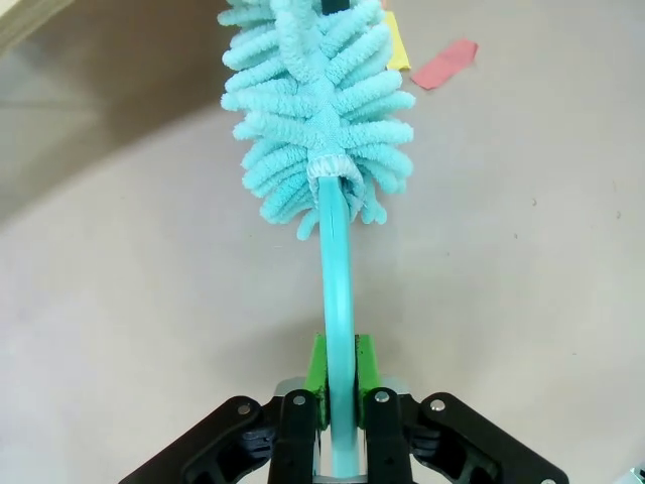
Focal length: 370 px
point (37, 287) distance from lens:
22.9 cm
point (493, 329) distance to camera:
21.2 cm
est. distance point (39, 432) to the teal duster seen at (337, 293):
33.9 cm
